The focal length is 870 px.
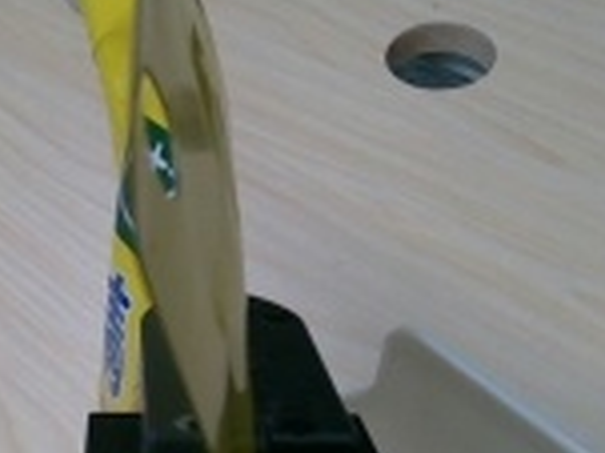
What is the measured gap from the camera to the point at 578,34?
44.1 cm

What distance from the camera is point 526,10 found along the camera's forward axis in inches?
17.96

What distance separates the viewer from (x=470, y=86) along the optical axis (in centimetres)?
42.4

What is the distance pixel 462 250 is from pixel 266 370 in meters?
0.28

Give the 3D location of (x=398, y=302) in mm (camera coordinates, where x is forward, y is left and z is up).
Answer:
(347, -35, -30)

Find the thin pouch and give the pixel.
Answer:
(162, 194)

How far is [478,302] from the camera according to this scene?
34.5cm

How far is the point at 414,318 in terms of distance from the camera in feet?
1.12

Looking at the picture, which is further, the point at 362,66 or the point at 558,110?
the point at 362,66

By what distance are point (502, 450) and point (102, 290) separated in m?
0.19

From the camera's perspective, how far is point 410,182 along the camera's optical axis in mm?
387

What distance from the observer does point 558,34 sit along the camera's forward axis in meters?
0.44

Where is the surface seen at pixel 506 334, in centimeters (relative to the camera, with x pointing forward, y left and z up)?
(33.6, -7.2, -4.0)

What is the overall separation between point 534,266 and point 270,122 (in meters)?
0.14

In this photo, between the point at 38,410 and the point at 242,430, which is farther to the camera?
the point at 38,410

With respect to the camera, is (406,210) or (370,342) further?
(406,210)

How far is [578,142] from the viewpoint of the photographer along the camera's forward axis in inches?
15.60

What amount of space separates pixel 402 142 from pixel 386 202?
0.04 m
